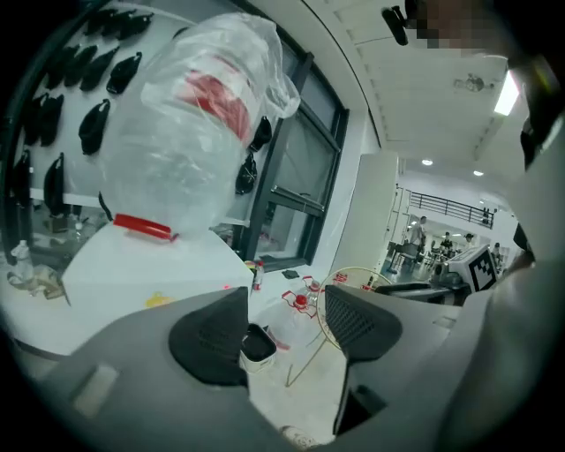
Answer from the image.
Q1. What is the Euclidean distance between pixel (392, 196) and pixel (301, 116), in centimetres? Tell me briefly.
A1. ~116.5cm

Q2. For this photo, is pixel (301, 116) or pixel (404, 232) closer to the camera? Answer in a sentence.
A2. Pixel (301, 116) is in front.

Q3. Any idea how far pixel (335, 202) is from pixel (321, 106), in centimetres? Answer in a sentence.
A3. They're about 119.7cm apart.

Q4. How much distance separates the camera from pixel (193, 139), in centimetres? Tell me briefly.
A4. 14.0cm, roughly.

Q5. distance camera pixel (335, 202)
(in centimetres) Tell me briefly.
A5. About 156.6cm from the camera.

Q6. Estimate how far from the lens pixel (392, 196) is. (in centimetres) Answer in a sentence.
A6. It's 113.4cm away.

